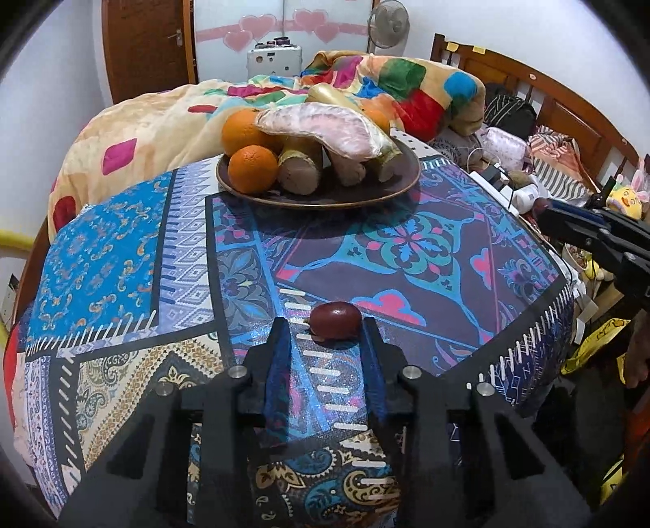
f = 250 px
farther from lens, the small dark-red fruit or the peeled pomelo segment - the peeled pomelo segment
